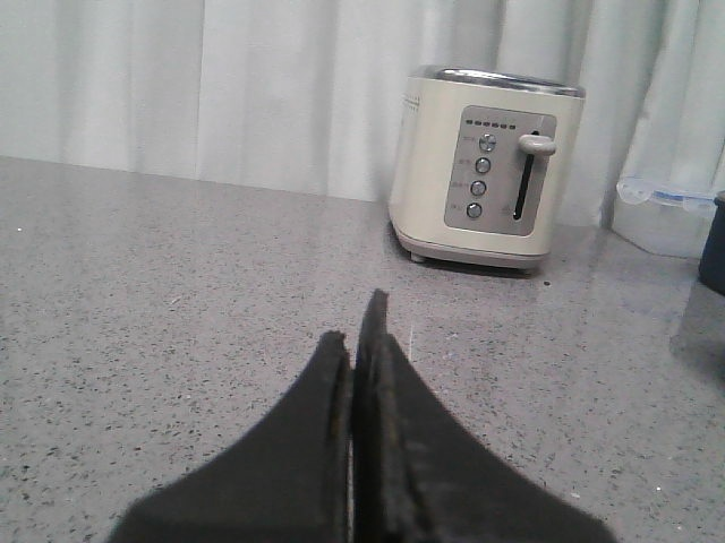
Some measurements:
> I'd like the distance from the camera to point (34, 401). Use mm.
Roughly 271 mm from the viewpoint.
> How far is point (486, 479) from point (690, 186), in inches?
The distance is about 31.3 in.
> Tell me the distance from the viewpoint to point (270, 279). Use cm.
It's roughly 45.2 cm from the lens.
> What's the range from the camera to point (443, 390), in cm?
Approximately 32.2 cm.
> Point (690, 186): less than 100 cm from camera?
yes
